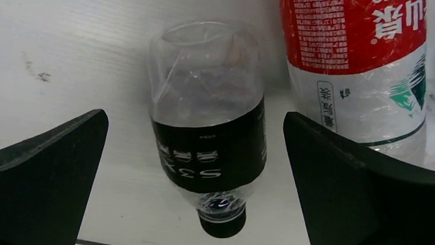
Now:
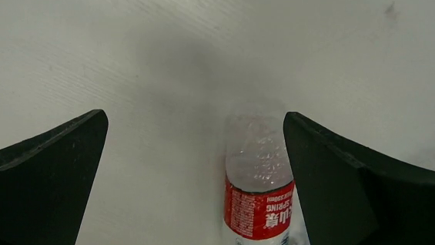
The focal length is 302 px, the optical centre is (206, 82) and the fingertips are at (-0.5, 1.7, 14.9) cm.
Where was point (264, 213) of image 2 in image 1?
[368, 8]
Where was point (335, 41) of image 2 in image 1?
out of view
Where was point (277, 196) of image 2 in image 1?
out of view
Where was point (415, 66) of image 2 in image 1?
out of view
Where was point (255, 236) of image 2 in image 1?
[355, 66]
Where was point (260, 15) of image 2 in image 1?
out of view
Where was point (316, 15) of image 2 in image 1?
out of view
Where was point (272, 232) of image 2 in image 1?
[393, 49]
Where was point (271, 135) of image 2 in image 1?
out of view
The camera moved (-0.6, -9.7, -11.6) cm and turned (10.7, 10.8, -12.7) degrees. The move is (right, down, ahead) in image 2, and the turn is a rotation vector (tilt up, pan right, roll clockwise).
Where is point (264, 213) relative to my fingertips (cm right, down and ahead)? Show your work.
Match in image 1: (368, 8)
Lens distortion: small
With the camera's turn undone = (368, 8) rotated by (-10.7, -10.8, 12.7) degrees = (304, 97)
Shift in y = 97 - 213 = -116 px
Pixels from centre = 97 - 82 = 15 px
Depth = (focal length × move down - pixels from centre × move ahead) / shift = (302 × (-9.7) - 15 × (-11.6)) / (-116) = (-2929.4 - (-174)) / (-116) = -2755.4 / (-116) = 23.8 cm
Right of the camera = (x - centre x) × depth / focal length = (264 - 206) × 23.8 / 302 = 4.6 cm
Down from the camera = (y - centre y) × depth / focal length = (213 - 82) × 23.8 / 302 = 10.3 cm
From the fingertips = (right, down, depth) - fingertips = (4.6, 10.3, 23.8) - (-0.5, 1.7, 14.9) = (5.1, 8.6, 8.9) cm
If I closed now, would that point be between the fingertips? no
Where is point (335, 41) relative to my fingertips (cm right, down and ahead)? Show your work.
Match in image 1: out of view, so can't triangulate
Depth ≈ 27.1 cm
Right of the camera ≈ 11.7 cm
Down from the camera ≈ -3.8 cm
From the fingertips = (right, down, depth) - fingertips = (11.7, -3.8, 27.1) - (-0.5, 1.7, 14.9) = (12.2, -5.5, 12.2) cm
If I closed now, would that point be between the fingertips? no
